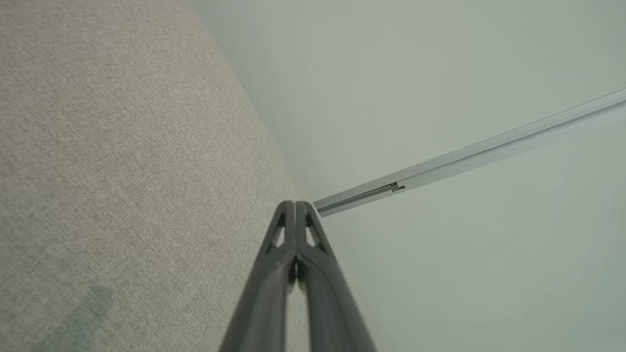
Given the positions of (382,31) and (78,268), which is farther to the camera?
(382,31)

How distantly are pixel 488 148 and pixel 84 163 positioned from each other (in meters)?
0.495

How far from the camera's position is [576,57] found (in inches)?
14.55

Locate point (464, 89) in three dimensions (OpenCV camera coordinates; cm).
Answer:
(22.2, -12.7, 41.6)

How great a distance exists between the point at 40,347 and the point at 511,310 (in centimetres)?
71.8

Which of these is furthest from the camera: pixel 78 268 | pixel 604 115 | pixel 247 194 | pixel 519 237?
pixel 519 237

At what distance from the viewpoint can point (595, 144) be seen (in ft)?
1.346

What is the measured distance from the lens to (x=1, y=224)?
109 millimetres

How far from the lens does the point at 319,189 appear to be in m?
0.541

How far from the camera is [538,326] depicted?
0.583 m

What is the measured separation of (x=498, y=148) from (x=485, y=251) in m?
0.204

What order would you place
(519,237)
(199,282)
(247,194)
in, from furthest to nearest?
(519,237), (247,194), (199,282)

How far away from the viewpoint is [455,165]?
0.464m

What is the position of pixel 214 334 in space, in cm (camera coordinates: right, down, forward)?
(-6.7, 10.8, 18.8)

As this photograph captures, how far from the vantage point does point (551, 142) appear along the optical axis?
0.419 metres

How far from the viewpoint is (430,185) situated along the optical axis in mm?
489

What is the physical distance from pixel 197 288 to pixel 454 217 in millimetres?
458

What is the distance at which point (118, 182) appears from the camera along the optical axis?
162mm

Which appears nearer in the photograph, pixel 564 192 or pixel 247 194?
pixel 247 194

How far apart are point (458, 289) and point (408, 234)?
0.536 feet

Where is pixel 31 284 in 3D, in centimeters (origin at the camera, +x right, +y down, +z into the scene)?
(-12.2, 4.8, 11.2)

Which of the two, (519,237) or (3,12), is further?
(519,237)

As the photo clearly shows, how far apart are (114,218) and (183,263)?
0.053 metres
